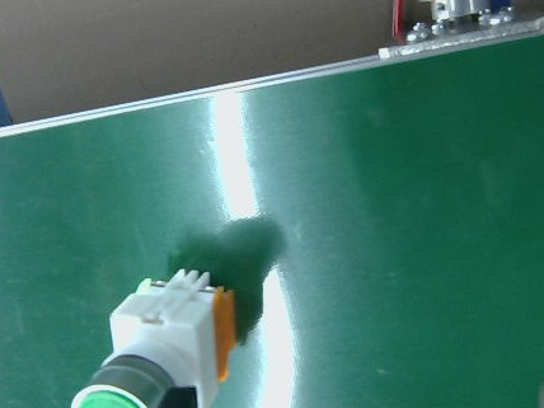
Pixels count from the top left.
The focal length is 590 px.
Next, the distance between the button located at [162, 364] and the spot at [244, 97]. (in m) 0.092 m.
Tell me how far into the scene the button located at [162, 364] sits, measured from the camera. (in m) 0.201 m.
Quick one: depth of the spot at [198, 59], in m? 0.270 m.
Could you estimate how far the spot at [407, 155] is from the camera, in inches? 7.2 in.
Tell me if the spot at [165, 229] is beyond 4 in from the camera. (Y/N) Y.
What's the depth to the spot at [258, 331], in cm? 22.3 cm.
